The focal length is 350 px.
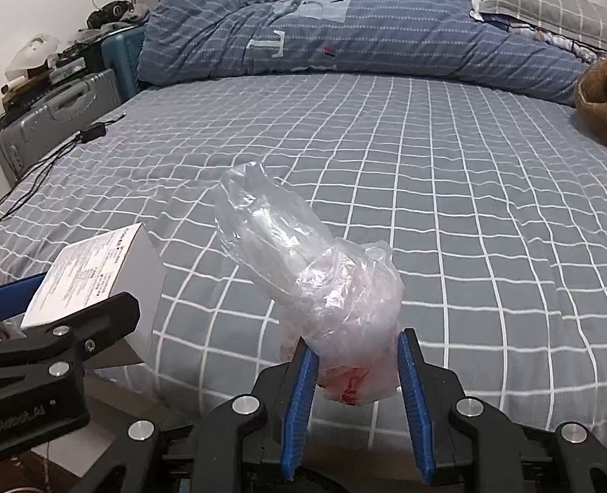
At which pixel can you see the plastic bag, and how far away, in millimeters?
(318, 276), 109 millimeters

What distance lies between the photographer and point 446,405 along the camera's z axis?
0.072 meters

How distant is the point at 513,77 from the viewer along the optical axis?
76.6 centimetres

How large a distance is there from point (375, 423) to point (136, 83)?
4.238ft

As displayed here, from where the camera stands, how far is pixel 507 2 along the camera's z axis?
0.719 metres

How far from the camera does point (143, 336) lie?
0.522ft

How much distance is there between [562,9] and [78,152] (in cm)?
138.6

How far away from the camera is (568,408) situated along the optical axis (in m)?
0.197

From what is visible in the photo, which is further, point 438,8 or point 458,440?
point 438,8

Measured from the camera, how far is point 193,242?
1.238ft

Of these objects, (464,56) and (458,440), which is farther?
(464,56)

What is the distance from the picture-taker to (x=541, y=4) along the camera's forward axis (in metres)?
0.674

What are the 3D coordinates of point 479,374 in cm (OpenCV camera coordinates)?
(13.0, 9.8, 22.7)

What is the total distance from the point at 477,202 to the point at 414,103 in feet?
1.422

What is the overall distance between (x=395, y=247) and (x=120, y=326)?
273 mm

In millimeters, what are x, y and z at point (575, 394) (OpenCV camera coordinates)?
(214, 122, 199)

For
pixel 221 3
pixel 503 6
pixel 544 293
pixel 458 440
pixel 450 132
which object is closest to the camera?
pixel 458 440

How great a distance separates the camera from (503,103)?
72.8 cm
